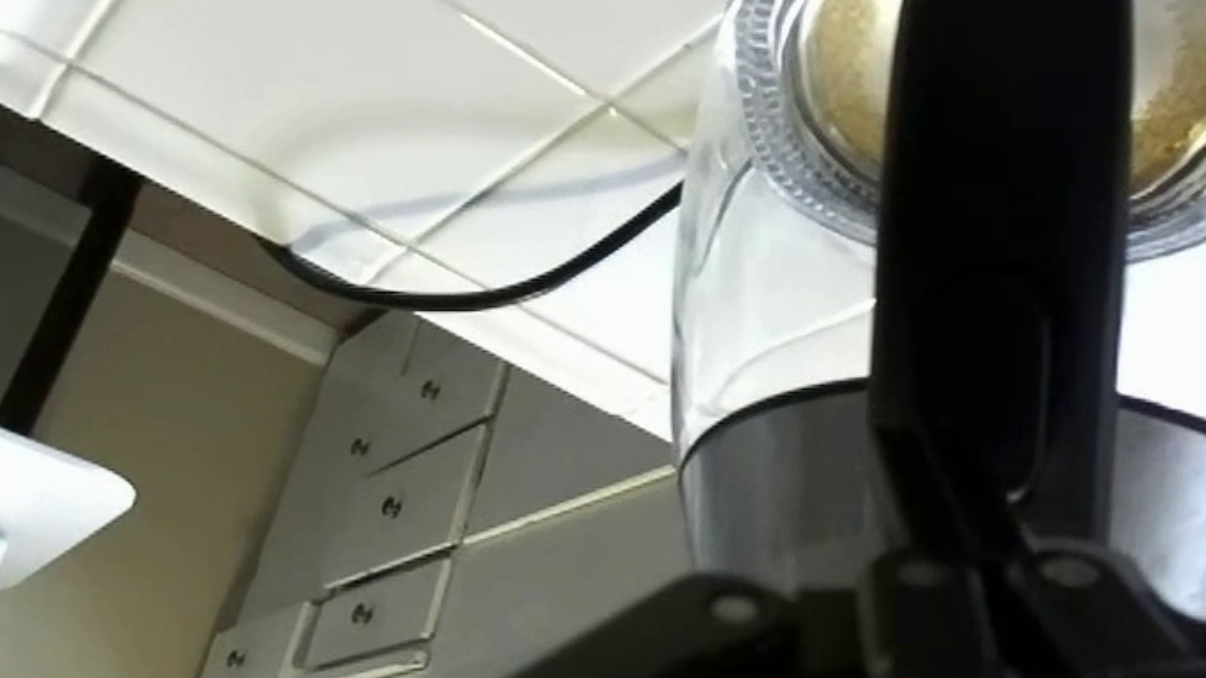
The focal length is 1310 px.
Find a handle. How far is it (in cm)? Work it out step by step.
Pixel: (1002, 181)
Opposite edges: (887, 156), (1128, 170)
Size in the image = √((1128 − 887)² + (170 − 156)²) = 241 px
Physical size ≈ 3.4 cm
Distance = focal length × physical size / size in the image = 1310 × 3.4 / 241 = 18.5 cm
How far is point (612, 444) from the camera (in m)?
1.567
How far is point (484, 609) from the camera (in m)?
1.637
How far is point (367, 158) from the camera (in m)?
0.530
